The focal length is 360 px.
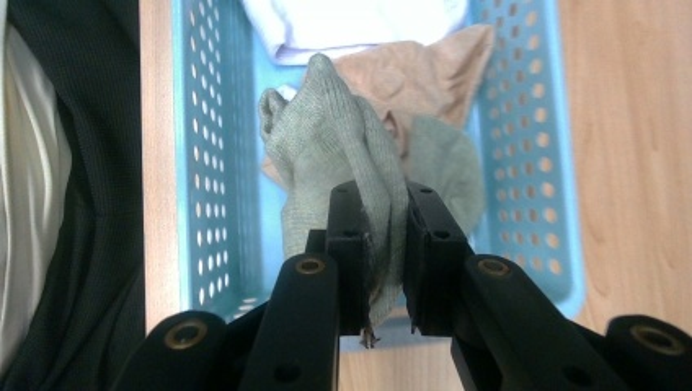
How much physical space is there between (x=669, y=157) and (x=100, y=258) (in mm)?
470

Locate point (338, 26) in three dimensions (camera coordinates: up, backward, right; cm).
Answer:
(12.4, -26.0, -0.5)

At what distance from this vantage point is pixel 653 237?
11.52 inches

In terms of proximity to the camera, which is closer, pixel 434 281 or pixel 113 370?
pixel 434 281

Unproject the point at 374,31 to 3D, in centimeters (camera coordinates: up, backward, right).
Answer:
(12.1, -26.2, 2.2)

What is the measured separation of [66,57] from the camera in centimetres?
25.8

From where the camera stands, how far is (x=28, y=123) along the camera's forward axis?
234mm

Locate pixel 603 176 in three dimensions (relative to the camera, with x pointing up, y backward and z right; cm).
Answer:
(1.5, -29.0, 21.3)

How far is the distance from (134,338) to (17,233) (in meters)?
0.113

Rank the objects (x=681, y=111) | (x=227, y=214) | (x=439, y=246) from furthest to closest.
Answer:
(x=681, y=111) → (x=227, y=214) → (x=439, y=246)

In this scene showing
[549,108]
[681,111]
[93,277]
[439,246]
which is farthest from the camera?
[681,111]

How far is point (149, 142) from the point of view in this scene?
0.250 metres

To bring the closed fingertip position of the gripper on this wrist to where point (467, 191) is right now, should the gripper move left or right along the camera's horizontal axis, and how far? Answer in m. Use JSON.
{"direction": "right", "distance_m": 0.074}

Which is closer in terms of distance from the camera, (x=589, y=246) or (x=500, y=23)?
(x=500, y=23)

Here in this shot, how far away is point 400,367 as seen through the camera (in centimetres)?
26.1

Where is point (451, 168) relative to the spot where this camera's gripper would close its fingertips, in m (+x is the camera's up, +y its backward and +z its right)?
(0.024, -0.128, 0.063)

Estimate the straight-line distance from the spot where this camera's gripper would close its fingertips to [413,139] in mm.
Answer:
124

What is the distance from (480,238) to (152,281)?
0.239 meters

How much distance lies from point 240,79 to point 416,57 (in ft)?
0.424

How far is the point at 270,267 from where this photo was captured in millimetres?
253

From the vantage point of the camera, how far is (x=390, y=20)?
26.4 centimetres

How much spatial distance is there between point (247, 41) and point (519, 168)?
21.3 centimetres

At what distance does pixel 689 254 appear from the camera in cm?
29.6

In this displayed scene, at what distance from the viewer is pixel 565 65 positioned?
0.961ft

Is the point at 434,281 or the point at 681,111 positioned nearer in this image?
the point at 434,281

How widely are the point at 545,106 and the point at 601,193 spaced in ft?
0.440

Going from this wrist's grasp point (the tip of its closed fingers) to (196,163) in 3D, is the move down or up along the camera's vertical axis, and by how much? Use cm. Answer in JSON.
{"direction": "up", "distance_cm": 2.3}
